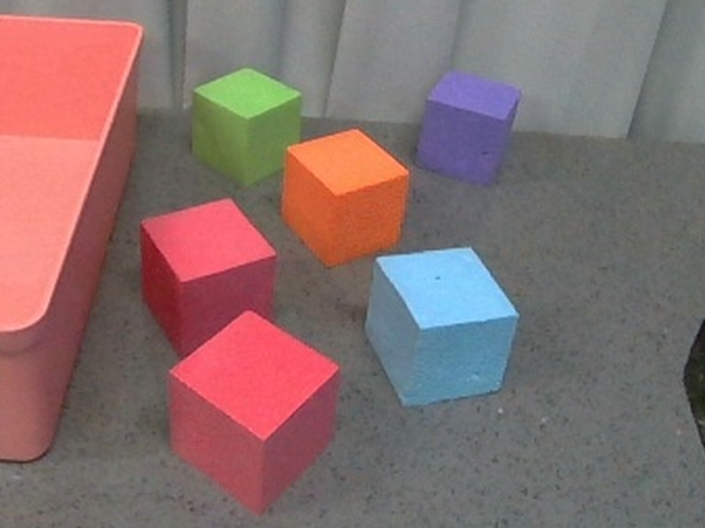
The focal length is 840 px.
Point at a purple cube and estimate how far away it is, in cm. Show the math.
Location: (472, 109)
Edges: (452, 177), (479, 78)
Span in the image = √((479 - 452)² + (177 - 78)²) = 103 px
Actual span ≈ 8.0 cm
Depth = focal length · actual span / span in the image = 840 · 8.0 / 103 = 65.2 cm
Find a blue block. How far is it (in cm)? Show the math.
Location: (439, 312)
Edges: (432, 251), (453, 397)
Span in the image = √((453 - 432)² + (397 - 251)²) = 148 px
Actual span ≈ 8.2 cm
Depth = focal length · actual span / span in the image = 840 · 8.2 / 148 = 46.5 cm
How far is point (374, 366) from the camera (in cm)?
48.6
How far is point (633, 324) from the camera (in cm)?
52.8
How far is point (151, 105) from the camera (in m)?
0.736
